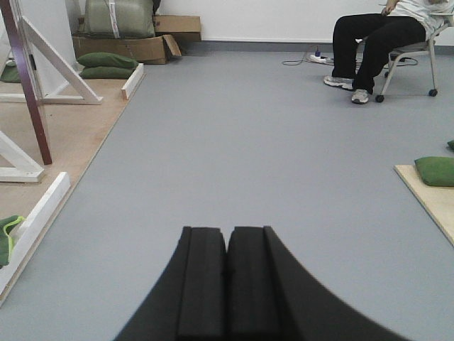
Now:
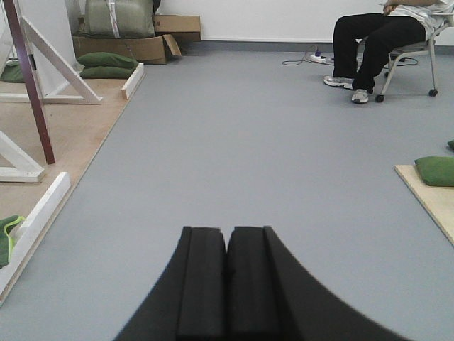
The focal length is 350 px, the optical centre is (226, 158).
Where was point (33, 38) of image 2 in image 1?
[33, 38]
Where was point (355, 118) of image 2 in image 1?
[354, 119]
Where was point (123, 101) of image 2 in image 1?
[123, 102]
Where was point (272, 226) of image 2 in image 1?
[271, 226]
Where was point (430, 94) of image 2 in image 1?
[430, 94]
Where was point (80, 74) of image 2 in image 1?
[80, 74]
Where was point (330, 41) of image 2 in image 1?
[330, 41]
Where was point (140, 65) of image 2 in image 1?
[140, 65]
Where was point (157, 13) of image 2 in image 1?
[157, 13]
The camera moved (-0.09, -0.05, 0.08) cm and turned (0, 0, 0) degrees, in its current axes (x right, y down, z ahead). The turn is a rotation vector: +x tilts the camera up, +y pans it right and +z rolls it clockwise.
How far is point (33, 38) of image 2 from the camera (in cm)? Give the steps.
Match in image 1: (33, 38)
Lens distortion: small
Without the rotation = (33, 38) rotated by (0, 0, 0) degrees = (33, 38)
Parallax in x = 33 - 33 = 0 px, too small to triangulate
Estimated depth: about 226.1 cm
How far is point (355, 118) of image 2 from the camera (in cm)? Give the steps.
Match in image 1: (354, 119)
Lens distortion: small
Without the rotation = (354, 119) rotated by (0, 0, 0) degrees = (354, 119)
Parallax in x = 354 - 355 = -1 px, too small to triangulate
Estimated depth: about 241.6 cm
